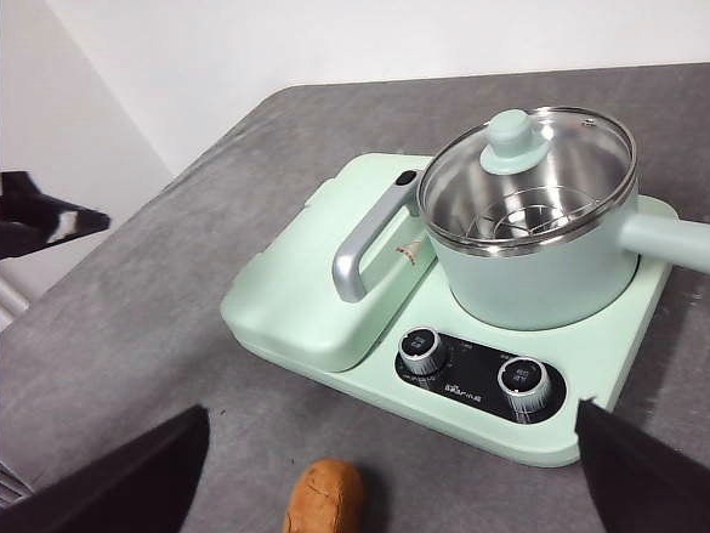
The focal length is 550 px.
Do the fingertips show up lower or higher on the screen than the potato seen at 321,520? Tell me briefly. The fingertips are higher in the 2D image.
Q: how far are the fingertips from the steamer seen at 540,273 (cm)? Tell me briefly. Around 26 centimeters to the steamer seen at 540,273.
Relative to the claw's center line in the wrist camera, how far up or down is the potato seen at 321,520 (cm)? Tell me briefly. About 21 centimeters down.
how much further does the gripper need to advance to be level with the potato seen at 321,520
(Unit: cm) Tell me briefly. Approx. 19 centimeters.
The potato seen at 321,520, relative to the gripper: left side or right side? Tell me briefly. Left, I think.
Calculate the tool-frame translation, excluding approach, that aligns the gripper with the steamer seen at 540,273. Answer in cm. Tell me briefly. Move 10 centimeters right and 5 centimeters down.
